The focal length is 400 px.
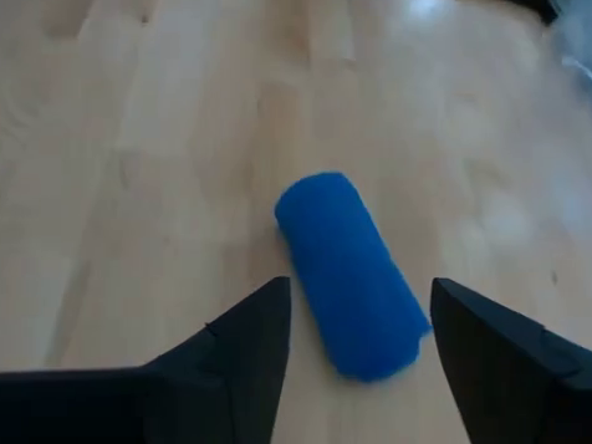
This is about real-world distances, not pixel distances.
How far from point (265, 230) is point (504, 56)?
38.8 cm

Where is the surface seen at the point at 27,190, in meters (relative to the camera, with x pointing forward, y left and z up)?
(0.222, 0.142, 0.017)

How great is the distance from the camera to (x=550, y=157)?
36.7 cm

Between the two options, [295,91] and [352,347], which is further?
[295,91]

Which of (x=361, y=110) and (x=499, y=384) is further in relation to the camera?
(x=361, y=110)

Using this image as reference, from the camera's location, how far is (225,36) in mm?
336

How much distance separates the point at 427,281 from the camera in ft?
0.832

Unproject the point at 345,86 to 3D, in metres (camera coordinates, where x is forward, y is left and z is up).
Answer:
(0.342, -0.042, 0.116)

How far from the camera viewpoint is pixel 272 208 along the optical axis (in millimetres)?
256

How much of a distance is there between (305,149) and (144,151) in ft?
0.348

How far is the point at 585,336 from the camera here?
0.856 ft

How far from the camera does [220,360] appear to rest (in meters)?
0.063

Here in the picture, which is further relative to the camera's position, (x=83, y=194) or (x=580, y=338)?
(x=580, y=338)

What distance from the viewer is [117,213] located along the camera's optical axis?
228 millimetres

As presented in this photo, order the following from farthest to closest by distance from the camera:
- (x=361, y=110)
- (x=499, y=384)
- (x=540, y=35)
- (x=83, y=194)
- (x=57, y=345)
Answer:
(x=540, y=35), (x=361, y=110), (x=83, y=194), (x=57, y=345), (x=499, y=384)

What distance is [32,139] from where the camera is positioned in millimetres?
240

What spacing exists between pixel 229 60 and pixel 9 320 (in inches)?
9.08

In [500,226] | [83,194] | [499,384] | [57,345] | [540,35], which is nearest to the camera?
[499,384]

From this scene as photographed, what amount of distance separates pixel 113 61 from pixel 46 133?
78mm

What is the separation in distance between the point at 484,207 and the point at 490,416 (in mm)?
263

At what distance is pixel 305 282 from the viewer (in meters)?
0.219

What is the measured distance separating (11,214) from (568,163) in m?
0.440

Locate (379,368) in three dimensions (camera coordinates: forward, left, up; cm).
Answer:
(18.7, -4.0, -6.9)
